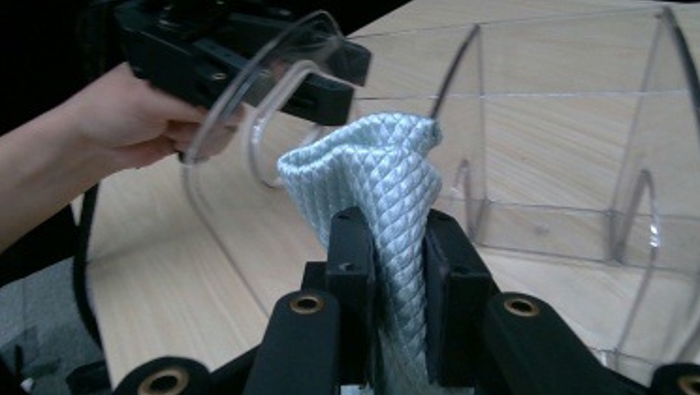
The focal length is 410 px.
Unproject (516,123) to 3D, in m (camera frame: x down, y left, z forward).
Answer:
(-0.062, -0.140, 0.345)

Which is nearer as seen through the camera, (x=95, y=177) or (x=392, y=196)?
(x=392, y=196)

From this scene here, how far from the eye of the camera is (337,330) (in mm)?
61

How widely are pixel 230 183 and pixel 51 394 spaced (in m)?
1.08

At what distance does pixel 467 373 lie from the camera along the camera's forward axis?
7.5 centimetres

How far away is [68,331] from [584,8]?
1.46 metres

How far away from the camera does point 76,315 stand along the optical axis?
4.074 ft

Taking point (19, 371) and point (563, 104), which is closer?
point (563, 104)

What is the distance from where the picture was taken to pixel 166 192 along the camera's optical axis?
405 mm

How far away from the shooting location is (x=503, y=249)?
0.26m

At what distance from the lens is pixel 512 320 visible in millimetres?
62

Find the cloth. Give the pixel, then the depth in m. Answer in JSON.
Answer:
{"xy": [379, 181], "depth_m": 0.091}

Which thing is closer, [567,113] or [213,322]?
[213,322]

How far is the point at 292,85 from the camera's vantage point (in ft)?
0.68

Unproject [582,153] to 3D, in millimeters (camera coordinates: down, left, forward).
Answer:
(-32, -171, 300)

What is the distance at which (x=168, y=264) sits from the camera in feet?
1.07

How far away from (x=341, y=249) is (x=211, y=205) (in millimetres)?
313

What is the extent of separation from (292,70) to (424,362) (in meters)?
0.17
